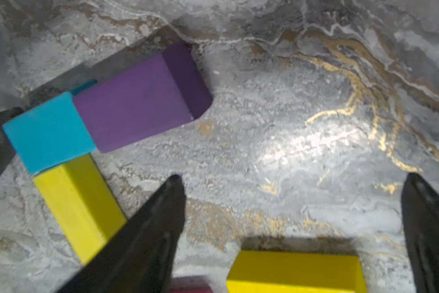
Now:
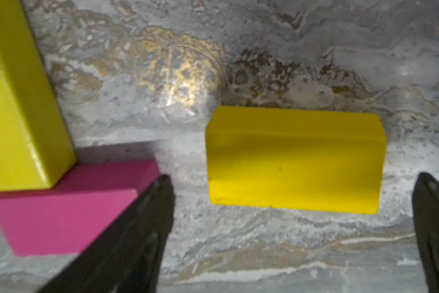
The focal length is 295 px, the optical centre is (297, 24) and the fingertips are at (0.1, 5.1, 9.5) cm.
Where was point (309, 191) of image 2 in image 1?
out of view
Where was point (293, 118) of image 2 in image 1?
[288, 265]
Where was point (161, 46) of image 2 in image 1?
[194, 211]
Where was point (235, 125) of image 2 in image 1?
[245, 275]
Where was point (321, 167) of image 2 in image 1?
out of view
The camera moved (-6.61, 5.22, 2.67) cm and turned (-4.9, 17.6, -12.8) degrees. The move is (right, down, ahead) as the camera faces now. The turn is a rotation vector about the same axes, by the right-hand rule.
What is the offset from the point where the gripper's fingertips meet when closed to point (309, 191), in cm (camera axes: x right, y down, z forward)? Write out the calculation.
Match in image 1: out of view, so can't triangulate
Depth ≈ 10.3 cm
Right of the camera ≈ 0.4 cm
Down from the camera ≈ 5.5 cm
From the fingertips = (right, down, depth) − fingertips = (0.4, 5.5, 10.3) − (0.1, 5.1, 9.5) = (0.3, 0.4, 0.8) cm
If I closed now, would that point be between the fingertips? maybe
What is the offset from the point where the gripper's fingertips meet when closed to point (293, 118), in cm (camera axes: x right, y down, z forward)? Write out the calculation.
Match in image 1: (288, 265)
Lens distortion: small
Corrected for the turn = (288, 265) rotated by (4.9, -17.6, 12.8) degrees = (145, 226)
Parallax in x = 145 − 293 = -148 px
Pixels from centre = 145 − 297 = -152 px
Depth = (focal length × move right − pixels from centre × move ahead) / parallax = (295 × (-6.61) − (-152) × 2.67) / (-148) = (-1949.95 − (-405.84)) / (-148) = -1544.11 / (-148) = 10.4 cm
Right of the camera ≈ -0.1 cm
Down from the camera ≈ 3.1 cm
From the fingertips = (right, down, depth) − fingertips = (-0.1, 3.1, 10.4) − (0.1, 5.1, 9.5) = (-0.2, -2.0, 0.9) cm
If I closed now, would that point be between the fingertips? no
